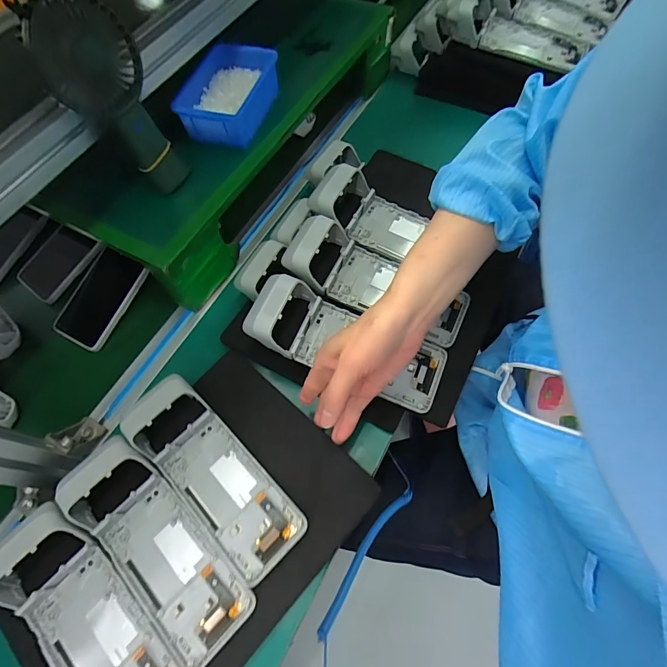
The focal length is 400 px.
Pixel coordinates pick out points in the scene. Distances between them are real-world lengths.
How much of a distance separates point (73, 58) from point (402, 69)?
20.78 inches

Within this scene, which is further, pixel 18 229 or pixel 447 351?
pixel 18 229

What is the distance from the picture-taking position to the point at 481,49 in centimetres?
59.3

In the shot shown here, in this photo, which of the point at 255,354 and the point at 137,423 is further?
the point at 255,354

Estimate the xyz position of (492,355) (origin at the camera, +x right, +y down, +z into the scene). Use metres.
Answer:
(0.228, 0.032, 0.569)

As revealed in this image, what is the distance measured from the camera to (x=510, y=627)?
32.1cm

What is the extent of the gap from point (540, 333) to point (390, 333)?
0.472 ft

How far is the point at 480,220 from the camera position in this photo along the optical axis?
367 mm

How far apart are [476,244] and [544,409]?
166 millimetres

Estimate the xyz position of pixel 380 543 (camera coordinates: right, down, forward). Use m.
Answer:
(0.066, 0.295, 0.556)

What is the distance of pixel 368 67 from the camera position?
2.117ft

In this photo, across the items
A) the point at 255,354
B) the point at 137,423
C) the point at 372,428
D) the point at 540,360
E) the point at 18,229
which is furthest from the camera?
the point at 18,229

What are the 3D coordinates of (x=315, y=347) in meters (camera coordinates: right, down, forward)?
(-0.021, 0.017, 0.466)

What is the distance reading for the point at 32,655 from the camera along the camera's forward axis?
1.192 feet

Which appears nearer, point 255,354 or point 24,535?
point 24,535

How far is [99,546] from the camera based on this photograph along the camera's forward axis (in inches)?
15.69

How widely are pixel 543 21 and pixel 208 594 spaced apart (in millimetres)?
868

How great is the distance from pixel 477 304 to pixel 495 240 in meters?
0.278

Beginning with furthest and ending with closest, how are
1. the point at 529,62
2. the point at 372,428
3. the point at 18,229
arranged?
the point at 18,229 > the point at 529,62 > the point at 372,428

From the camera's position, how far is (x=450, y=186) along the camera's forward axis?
37.4 centimetres

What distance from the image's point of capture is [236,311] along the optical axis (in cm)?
53.5

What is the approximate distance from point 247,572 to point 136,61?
1.718ft

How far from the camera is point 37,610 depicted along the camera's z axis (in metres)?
0.376
